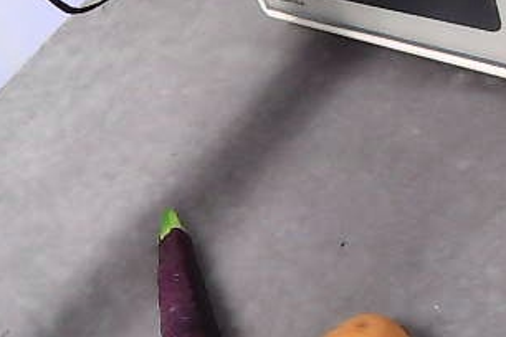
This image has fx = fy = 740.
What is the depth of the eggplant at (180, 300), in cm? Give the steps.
Actual size ≈ 4.4 cm
Opposite edges: (157, 308), (209, 292)
Size in the image = √((209 - 157)² + (308 - 292)²) = 54 px
Distance from the camera = focal length · actual size / size in the image = 740 · 4.4 / 54 = 60.3 cm
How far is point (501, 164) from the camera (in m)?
0.542
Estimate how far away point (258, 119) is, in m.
0.691
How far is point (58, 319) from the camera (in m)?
0.676
